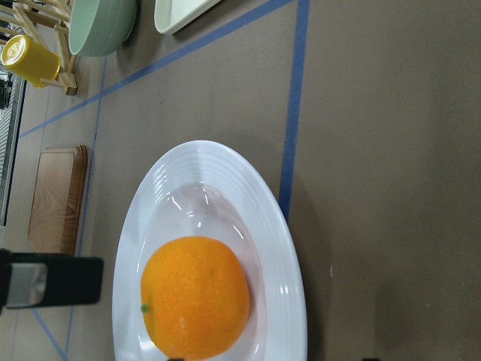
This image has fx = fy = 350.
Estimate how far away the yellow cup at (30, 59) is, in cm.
61.5
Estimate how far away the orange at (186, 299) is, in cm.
20.3
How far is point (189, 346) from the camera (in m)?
0.186
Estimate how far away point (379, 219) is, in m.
0.172
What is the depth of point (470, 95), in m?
0.148
